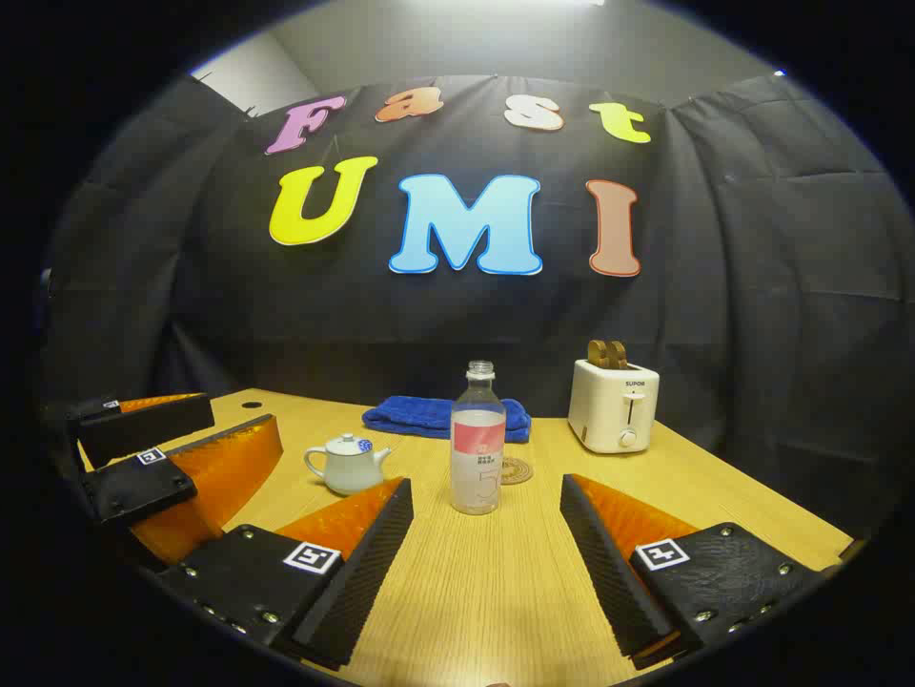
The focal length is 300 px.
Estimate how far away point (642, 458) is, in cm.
43.4
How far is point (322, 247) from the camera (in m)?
0.63
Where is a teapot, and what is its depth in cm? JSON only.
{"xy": [353, 464], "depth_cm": 29.8}
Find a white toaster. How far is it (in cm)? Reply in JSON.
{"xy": [611, 413], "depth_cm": 44.5}
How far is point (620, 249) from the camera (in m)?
0.67
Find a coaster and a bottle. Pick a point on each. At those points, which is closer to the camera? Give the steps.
Coaster: pixel (518, 470), depth ≈ 40.8 cm
Bottle: pixel (479, 416), depth ≈ 27.9 cm
Depths: 27.9 < 40.8
Closer to the camera: bottle
